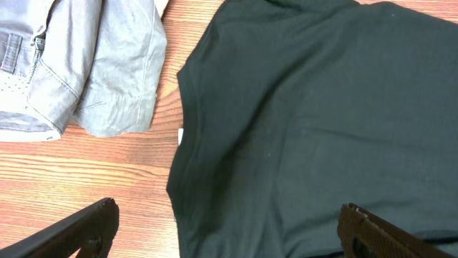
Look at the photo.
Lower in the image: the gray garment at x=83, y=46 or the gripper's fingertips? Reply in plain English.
In the image, the gripper's fingertips appear lower than the gray garment at x=83, y=46.

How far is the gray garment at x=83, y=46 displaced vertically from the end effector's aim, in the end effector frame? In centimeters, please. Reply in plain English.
4.6 centimeters up.

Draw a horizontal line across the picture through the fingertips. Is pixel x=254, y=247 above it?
No.

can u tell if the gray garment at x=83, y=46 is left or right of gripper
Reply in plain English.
Confirmed: left.

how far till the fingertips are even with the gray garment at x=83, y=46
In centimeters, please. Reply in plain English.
16.8 centimeters in the pointing direction.

